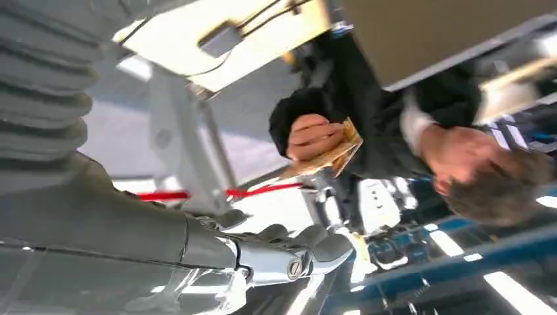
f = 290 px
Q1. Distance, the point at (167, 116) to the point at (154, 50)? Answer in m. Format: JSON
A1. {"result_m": 1.018}

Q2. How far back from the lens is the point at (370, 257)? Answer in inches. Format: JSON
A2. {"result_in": 77.2}

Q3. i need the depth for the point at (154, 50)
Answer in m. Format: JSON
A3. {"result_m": 0.450}

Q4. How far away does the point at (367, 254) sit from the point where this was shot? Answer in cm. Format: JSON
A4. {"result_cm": 195.5}

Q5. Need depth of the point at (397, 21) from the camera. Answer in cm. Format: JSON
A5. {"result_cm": 27.3}

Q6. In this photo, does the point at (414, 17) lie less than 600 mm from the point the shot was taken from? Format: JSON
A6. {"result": true}

